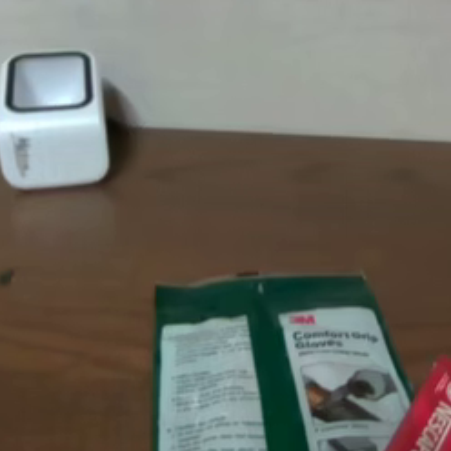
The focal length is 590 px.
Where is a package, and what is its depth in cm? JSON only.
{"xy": [282, 388], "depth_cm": 30.2}
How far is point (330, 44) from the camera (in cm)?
56.4
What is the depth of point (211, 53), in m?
0.58
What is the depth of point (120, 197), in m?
0.50
